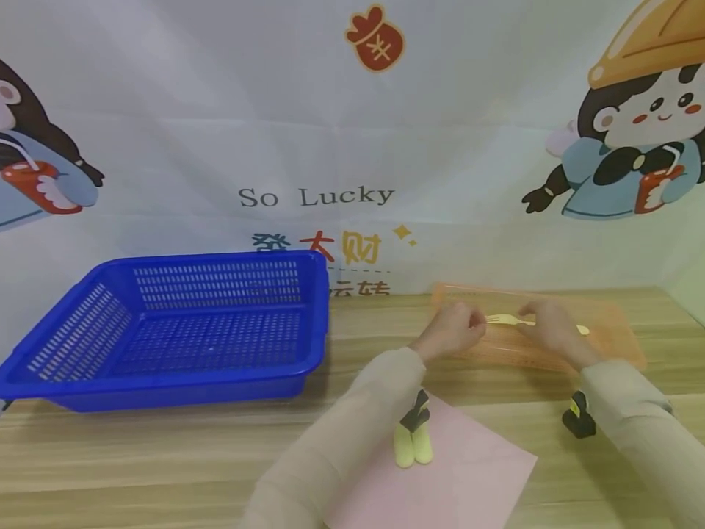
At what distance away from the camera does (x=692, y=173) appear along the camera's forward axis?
0.51 metres

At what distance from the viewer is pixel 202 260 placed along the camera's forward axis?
0.63 metres

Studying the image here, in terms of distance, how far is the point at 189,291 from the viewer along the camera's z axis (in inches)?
25.57

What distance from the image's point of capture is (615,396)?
336 mm

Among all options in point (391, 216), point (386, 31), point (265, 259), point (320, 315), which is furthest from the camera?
point (265, 259)

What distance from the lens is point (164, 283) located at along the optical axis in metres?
0.64

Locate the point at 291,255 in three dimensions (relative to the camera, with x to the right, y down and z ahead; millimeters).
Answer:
(-98, -16, 625)

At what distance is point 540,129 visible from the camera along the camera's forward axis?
45.2 cm

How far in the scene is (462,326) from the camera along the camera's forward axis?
425mm

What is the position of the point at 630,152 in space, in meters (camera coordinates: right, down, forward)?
(0.372, -0.167, 0.481)

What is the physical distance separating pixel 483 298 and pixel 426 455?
264mm

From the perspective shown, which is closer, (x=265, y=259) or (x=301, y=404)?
(x=301, y=404)

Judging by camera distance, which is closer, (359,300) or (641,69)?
(641,69)

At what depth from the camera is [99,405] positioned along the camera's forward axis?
0.49 m

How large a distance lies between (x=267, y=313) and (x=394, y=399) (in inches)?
13.35

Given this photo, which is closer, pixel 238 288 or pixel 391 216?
pixel 391 216

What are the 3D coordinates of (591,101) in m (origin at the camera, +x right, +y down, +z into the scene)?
(0.281, -0.213, 0.425)

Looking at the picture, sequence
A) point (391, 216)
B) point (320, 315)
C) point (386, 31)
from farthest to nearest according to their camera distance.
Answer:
point (391, 216)
point (320, 315)
point (386, 31)

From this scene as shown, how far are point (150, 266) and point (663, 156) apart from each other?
30.23 inches

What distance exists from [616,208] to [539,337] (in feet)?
0.89

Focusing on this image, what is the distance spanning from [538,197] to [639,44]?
0.21 meters

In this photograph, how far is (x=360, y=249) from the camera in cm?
61.0

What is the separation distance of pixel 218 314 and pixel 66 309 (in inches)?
7.61
